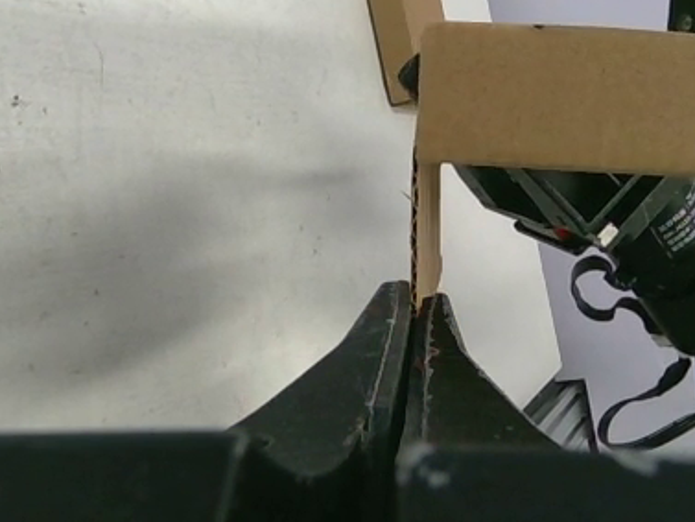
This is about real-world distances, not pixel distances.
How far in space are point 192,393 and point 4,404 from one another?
8.8cm

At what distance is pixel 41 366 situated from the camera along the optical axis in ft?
0.920

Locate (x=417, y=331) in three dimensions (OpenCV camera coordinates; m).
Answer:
(0.012, 0.011, 0.117)

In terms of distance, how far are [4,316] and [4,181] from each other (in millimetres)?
49

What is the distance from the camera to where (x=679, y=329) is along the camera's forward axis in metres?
0.330

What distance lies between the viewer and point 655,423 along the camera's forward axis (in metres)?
0.806

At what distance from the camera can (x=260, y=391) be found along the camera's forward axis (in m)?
0.377

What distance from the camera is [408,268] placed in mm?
530

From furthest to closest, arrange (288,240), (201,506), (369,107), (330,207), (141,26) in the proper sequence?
(369,107) > (330,207) > (288,240) > (141,26) > (201,506)

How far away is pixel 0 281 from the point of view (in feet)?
0.891

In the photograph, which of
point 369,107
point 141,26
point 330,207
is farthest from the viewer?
point 369,107

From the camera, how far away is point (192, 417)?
1.106 feet

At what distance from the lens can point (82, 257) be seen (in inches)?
11.85

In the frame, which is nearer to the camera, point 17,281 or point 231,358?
point 17,281

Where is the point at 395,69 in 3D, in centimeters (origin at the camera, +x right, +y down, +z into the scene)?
(3.6, -14.4, 53.7)

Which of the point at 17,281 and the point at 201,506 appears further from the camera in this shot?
the point at 17,281

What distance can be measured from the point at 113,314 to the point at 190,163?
87mm

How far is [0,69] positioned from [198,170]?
102mm

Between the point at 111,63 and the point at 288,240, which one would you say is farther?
the point at 288,240

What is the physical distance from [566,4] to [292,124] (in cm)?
51.2

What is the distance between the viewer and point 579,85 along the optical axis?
4.81 inches

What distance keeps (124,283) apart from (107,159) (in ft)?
0.173

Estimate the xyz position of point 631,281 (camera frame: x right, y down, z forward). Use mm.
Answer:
(130, 10, 321)
